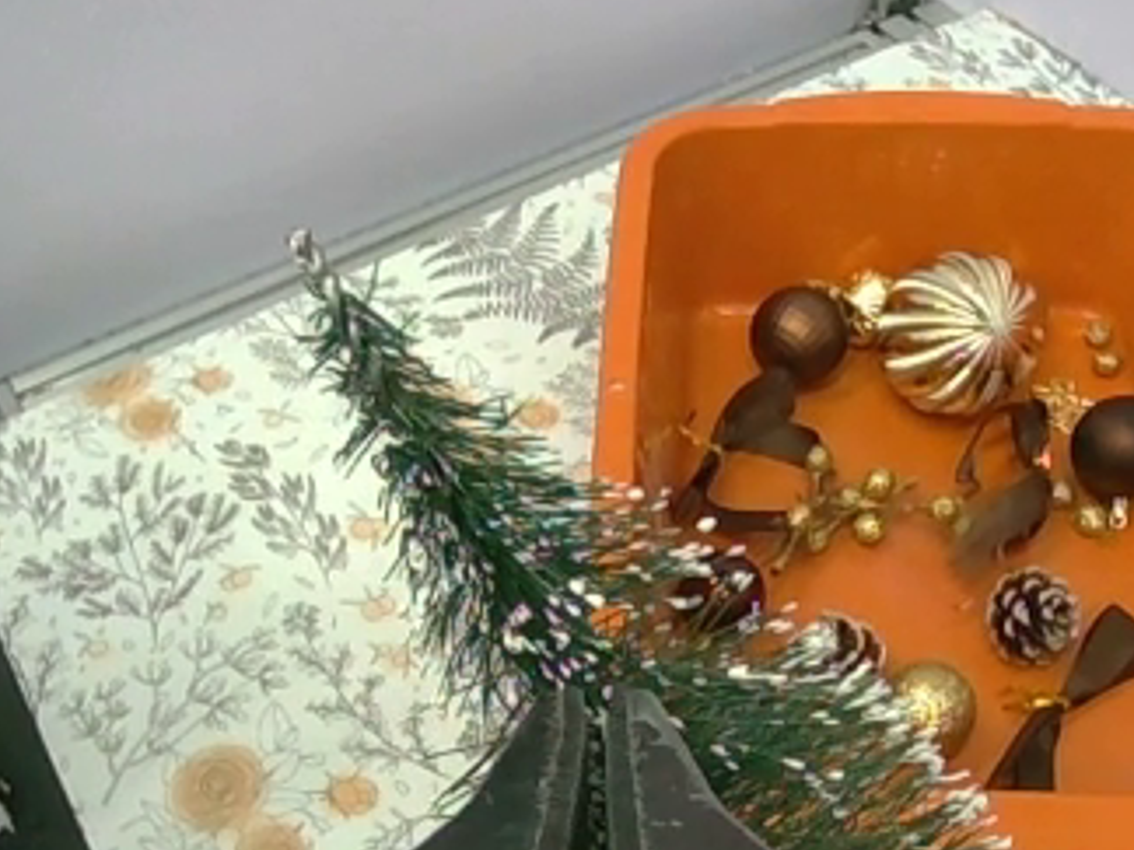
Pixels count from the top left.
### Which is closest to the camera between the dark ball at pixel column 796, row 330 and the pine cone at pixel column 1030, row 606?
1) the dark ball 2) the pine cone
2)

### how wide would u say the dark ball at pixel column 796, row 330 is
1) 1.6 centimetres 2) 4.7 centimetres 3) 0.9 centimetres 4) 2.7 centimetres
2)

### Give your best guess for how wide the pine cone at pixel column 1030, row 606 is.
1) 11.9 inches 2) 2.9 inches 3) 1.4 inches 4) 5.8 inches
3)

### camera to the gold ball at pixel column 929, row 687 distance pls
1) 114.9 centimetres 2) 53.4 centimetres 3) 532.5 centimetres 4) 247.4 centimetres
2)

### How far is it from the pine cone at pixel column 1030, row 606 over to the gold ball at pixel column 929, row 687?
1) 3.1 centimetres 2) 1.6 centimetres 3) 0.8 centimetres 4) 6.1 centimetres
4)

